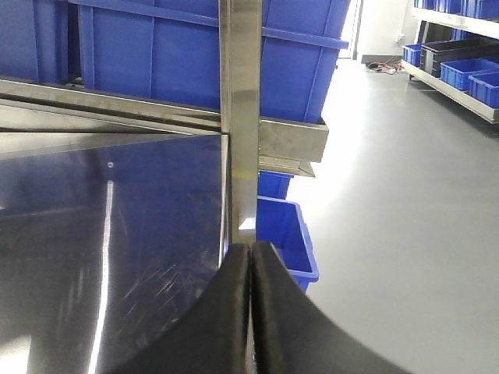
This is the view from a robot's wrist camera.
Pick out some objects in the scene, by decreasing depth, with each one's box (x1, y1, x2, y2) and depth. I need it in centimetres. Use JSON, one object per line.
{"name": "blue plastic bin", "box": [469, 72, 499, 108], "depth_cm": 288.5}
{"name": "white metal shelf", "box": [402, 62, 499, 124], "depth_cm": 279.6}
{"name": "blue plastic bin", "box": [258, 171, 294, 199], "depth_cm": 129.1}
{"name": "blue plastic bin", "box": [257, 197, 319, 291], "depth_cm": 125.3}
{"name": "blue plastic bin", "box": [71, 0, 349, 123], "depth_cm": 67.3}
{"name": "blue plastic bin", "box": [0, 0, 68, 83], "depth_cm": 66.3}
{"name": "white metal shelf", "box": [0, 77, 328, 162], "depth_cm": 63.9}

